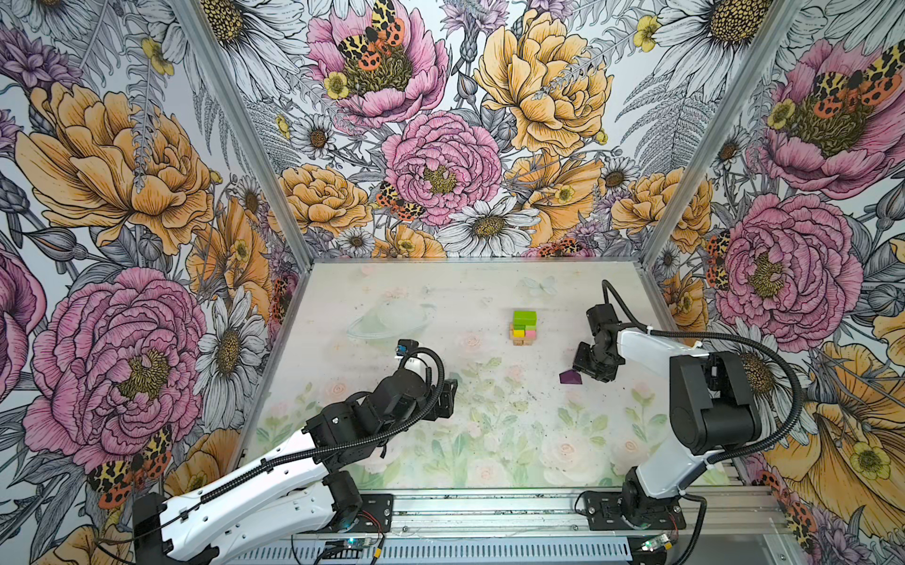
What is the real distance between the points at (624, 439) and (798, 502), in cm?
32.8
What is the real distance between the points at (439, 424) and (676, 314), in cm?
81.4
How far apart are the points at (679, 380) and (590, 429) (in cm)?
42.4
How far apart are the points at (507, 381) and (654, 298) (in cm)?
58.8
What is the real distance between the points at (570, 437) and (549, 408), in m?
0.081
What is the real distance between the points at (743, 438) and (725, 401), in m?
0.049
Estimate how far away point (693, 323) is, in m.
1.043
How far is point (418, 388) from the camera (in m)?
0.552
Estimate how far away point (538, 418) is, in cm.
89.5
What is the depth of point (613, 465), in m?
0.817
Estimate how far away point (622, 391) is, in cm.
93.7
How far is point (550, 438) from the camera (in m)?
0.855
